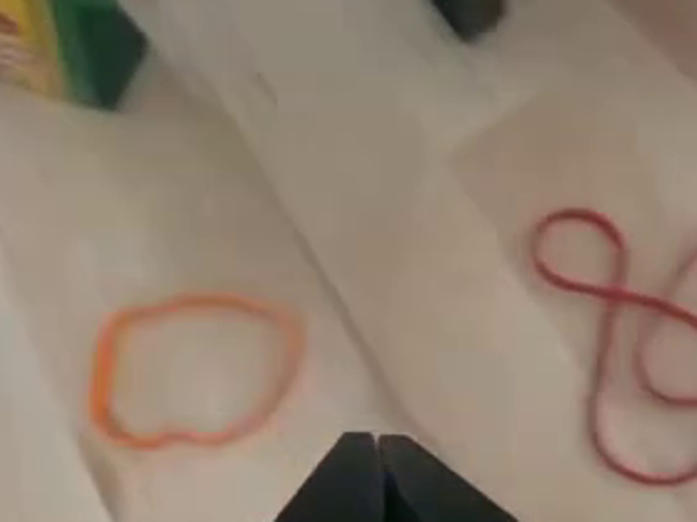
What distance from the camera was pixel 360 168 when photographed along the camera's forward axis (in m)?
0.247

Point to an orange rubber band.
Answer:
(193,373)

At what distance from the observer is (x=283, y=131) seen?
0.839ft

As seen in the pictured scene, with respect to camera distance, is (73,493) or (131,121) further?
(131,121)

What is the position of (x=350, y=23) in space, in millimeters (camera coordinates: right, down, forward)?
(0, -74, 261)

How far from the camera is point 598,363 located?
21.7 centimetres

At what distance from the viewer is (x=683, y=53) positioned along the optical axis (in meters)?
0.237

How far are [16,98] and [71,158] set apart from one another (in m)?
0.034

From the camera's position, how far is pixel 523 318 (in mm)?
225

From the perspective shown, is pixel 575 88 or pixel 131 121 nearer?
pixel 575 88

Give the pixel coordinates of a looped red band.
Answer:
(680, 335)

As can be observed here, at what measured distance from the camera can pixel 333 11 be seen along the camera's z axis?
0.865ft

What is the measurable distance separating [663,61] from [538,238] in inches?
2.44

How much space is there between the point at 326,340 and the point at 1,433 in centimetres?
10.8

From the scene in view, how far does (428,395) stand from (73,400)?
4.31 inches

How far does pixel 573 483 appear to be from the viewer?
210 millimetres

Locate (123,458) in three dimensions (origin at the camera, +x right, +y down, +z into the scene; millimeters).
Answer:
(-68, 59, 236)

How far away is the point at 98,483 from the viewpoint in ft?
0.774
